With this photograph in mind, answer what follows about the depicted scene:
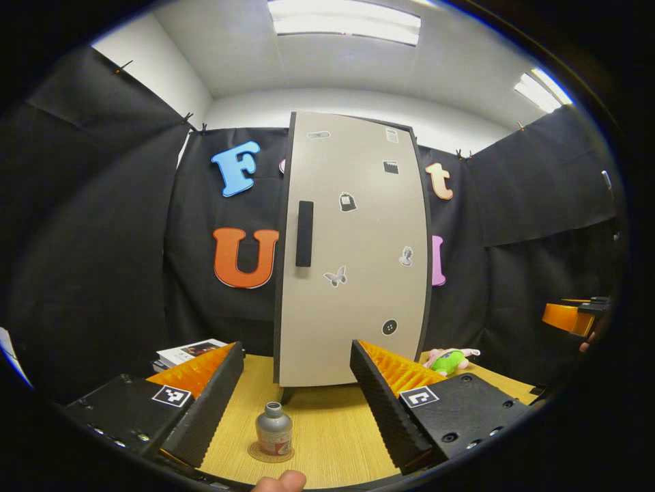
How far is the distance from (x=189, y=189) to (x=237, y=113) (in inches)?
43.28

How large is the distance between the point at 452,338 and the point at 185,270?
4.598 feet

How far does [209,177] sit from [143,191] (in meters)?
0.353

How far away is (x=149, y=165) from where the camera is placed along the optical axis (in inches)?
27.08

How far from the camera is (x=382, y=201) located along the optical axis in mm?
512

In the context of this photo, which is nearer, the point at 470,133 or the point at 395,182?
the point at 395,182

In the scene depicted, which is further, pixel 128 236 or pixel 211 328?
pixel 211 328

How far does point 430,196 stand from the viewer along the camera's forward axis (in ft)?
3.512

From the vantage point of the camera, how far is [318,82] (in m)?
1.443

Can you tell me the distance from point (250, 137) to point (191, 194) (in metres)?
0.482

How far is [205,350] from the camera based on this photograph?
0.549 meters

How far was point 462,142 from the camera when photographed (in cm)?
145.3

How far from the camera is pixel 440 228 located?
1048mm

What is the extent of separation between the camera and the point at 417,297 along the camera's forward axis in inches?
19.85

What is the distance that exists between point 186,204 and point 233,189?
0.819 feet

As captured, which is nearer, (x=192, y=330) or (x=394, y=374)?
(x=394, y=374)

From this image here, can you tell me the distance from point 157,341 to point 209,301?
362mm

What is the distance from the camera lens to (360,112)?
1.461 meters

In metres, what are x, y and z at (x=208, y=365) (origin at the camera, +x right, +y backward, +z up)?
(-0.067, -0.095, -0.080)

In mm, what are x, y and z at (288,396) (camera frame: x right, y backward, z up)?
(-94, -465, -477)

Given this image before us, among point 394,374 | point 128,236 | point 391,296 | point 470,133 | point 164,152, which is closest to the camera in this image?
point 394,374

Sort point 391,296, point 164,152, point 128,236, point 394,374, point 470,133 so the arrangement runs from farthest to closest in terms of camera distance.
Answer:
point 470,133 → point 164,152 → point 128,236 → point 391,296 → point 394,374

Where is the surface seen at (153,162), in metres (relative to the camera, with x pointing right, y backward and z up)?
(-0.794, -0.707, 0.450)
